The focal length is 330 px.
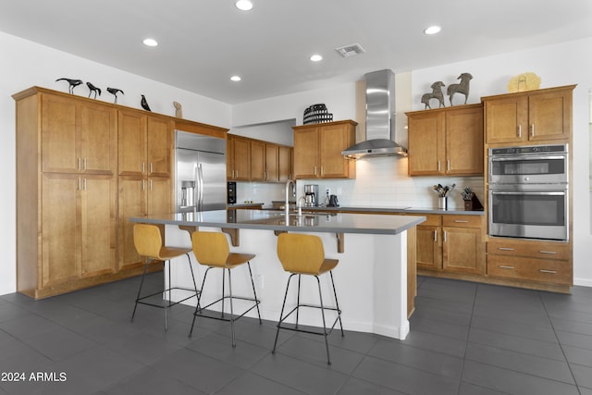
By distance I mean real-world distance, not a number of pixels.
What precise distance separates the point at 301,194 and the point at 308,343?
367 cm

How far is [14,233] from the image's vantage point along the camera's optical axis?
374cm

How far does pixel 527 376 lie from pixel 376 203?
3.38m

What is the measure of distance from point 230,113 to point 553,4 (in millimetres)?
5246

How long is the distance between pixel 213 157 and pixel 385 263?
3.73 m

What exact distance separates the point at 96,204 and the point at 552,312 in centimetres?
499

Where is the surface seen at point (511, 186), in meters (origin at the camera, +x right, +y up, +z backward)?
(2.55, 0.13, -3.88)

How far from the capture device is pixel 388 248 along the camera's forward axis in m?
2.54

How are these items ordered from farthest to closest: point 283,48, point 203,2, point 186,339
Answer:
point 283,48
point 203,2
point 186,339

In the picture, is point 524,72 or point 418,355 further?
point 524,72

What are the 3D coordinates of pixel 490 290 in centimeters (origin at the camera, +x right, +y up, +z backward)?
(224, -107, -376)

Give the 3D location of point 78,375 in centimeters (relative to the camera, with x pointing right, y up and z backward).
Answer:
(-137, -111, -205)

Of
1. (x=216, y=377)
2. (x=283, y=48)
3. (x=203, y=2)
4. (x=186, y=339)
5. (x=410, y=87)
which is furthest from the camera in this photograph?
(x=410, y=87)

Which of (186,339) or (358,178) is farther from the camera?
(358,178)

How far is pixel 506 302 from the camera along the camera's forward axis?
3.34m

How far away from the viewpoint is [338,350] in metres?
2.34

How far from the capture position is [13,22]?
11.1 feet

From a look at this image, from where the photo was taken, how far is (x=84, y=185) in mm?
3846

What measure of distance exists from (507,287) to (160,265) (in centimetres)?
458

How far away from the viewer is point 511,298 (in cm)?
349

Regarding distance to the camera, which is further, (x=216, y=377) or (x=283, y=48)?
(x=283, y=48)

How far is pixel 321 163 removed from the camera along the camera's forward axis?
540 cm

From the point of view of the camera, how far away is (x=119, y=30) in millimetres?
3574
